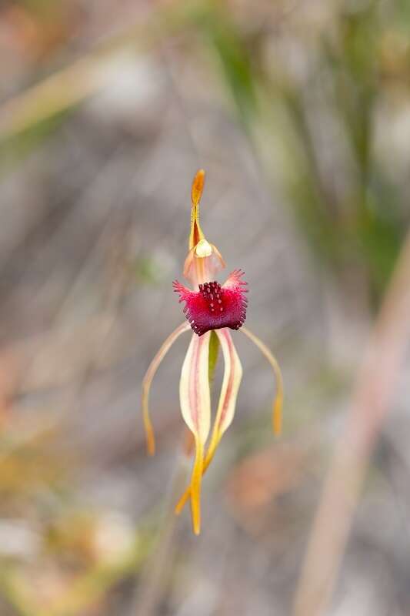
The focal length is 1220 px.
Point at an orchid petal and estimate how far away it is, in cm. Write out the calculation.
Position in the image: (196, 411)
Opposite edges: (196, 336), (196, 533)
Size in the image = 533 - 336 = 197 px
True size ~ 4.0 cm
Depth = focal length * true size / size in the image = 1220 * 4.0 / 197 = 24.8 cm
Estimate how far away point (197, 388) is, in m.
0.25
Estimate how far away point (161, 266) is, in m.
0.32
